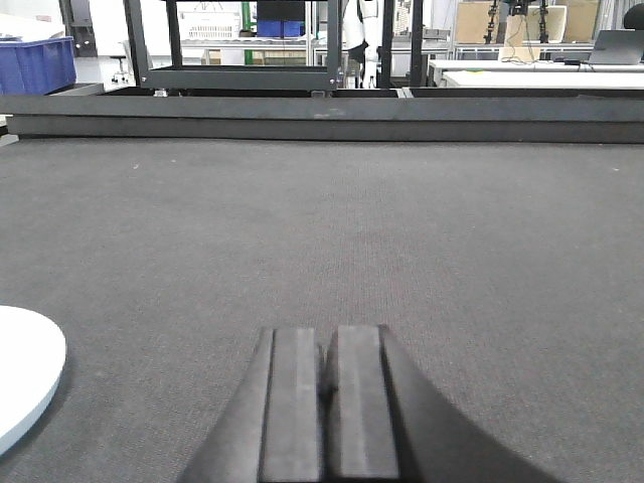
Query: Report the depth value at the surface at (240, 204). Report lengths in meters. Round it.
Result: 0.65m.
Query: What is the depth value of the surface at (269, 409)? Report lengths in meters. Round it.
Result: 0.08m.
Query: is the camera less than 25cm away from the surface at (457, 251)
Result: No.
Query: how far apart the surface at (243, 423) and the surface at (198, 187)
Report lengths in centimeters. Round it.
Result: 67cm.
